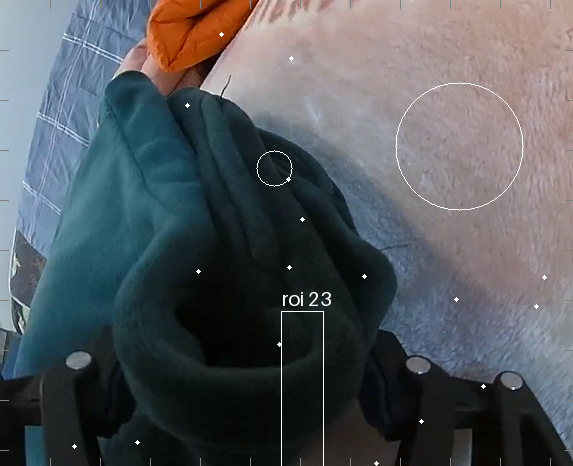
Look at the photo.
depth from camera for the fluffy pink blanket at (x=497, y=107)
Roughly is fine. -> 9 cm
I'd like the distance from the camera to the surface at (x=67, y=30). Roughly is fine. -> 83 cm
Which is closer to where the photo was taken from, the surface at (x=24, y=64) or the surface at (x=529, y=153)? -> the surface at (x=529, y=153)
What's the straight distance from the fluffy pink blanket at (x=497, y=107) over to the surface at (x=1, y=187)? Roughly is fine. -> 164 cm
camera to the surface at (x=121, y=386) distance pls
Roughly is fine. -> 7 cm
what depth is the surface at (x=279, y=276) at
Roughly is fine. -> 9 cm
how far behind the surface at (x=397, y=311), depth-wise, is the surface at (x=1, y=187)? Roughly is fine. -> 97 cm
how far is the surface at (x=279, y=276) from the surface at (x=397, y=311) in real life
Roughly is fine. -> 5 cm
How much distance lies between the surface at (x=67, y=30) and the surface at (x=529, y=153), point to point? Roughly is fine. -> 129 cm
